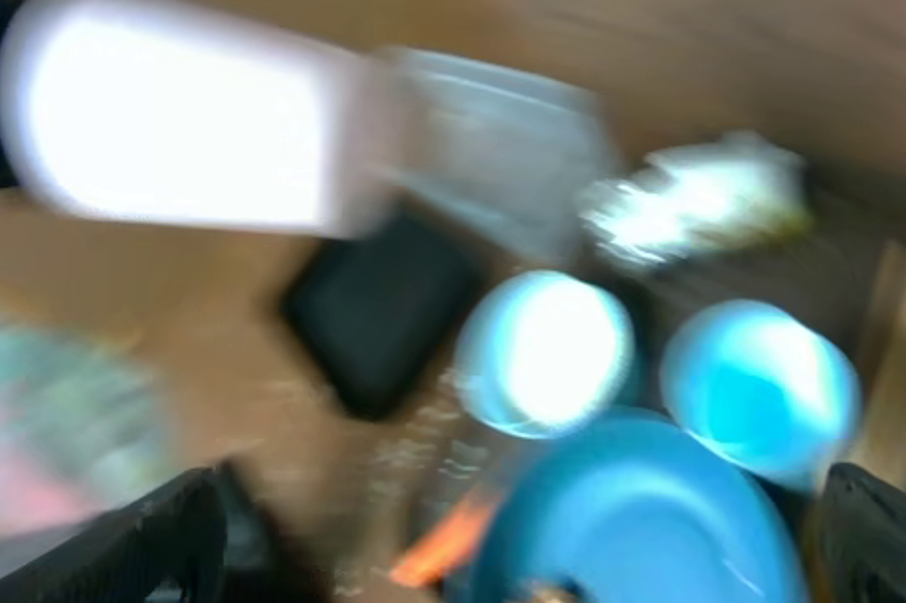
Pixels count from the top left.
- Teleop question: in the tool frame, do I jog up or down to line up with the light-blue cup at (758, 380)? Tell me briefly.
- Move the gripper down.
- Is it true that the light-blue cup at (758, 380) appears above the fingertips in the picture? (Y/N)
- Y.
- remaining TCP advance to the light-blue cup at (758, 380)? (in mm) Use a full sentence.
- Depth-wise, along the approach, the light-blue cup at (758, 380) lies in front of the fingers by 207 mm.
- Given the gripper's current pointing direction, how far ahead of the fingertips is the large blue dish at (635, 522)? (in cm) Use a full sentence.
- Along the tool axis, the large blue dish at (635, 522) sits beyond the tool tip by 23.0 cm.
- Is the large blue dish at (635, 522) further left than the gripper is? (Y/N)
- N
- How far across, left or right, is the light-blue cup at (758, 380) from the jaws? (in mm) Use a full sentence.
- The left/right displacement of the light-blue cup at (758, 380) relative to the tool tip is 117 mm right.
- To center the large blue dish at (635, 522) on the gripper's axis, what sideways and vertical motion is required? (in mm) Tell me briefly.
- It's 67 mm right and 229 mm down.
